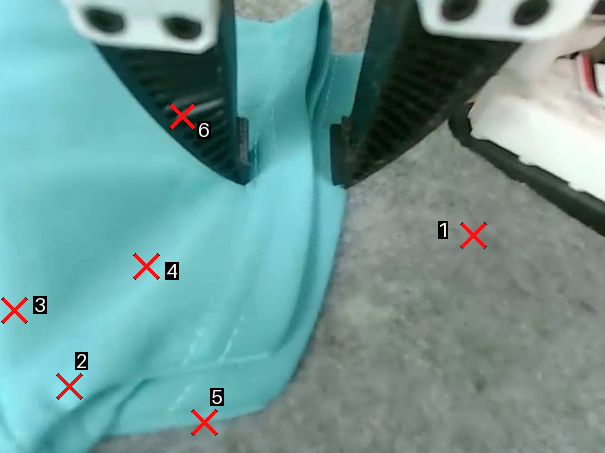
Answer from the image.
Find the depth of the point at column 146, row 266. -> 10.1 cm
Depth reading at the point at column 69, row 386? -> 8.6 cm
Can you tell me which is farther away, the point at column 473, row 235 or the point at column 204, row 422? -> the point at column 473, row 235
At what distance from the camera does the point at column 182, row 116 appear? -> 9.5 cm
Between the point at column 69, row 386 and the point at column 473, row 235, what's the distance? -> 9.6 cm
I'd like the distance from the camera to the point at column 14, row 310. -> 9.1 cm
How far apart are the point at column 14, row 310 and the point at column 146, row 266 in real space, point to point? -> 2.6 cm
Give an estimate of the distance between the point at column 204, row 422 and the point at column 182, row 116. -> 6.2 cm
